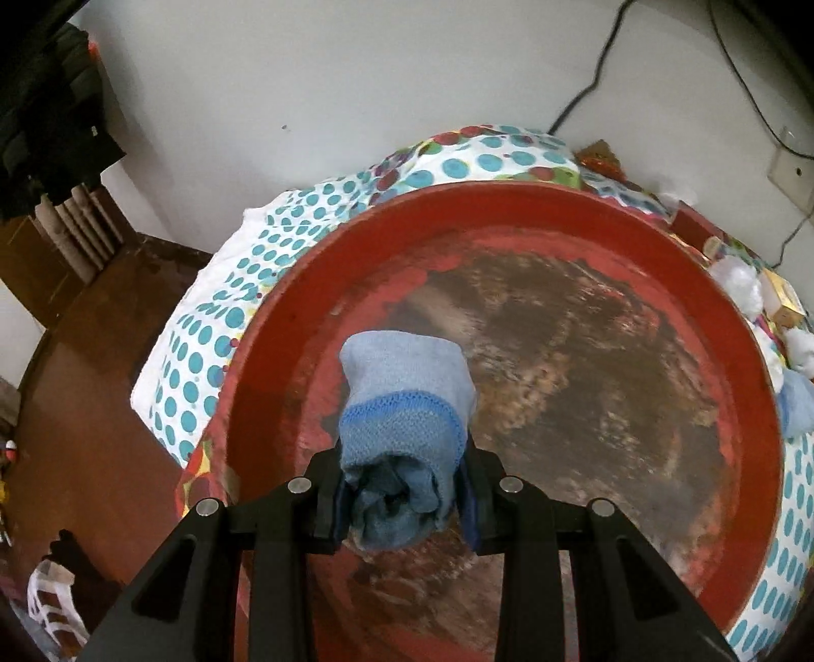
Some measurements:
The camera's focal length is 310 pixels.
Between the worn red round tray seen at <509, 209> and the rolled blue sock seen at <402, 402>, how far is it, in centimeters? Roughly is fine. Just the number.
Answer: 18
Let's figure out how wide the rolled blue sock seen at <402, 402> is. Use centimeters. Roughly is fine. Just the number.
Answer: 4
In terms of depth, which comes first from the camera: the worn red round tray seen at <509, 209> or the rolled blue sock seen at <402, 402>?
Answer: rolled blue sock
